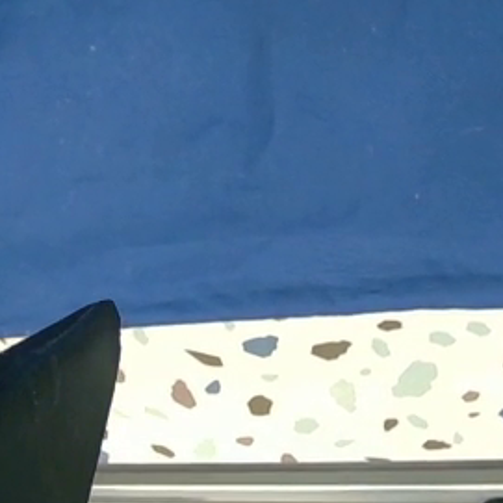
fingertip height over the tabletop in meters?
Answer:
I'd estimate 0.12 m.
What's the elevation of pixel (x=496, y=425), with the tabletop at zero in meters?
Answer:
It's 0.00 m up.
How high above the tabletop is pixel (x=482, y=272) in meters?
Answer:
It's 0.02 m up.
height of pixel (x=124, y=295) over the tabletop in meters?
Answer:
Its height is 0.02 m.
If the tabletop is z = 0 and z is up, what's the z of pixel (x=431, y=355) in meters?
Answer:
It's 0.00 m up.
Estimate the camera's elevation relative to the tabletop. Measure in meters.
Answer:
The camera is at 0.23 m.
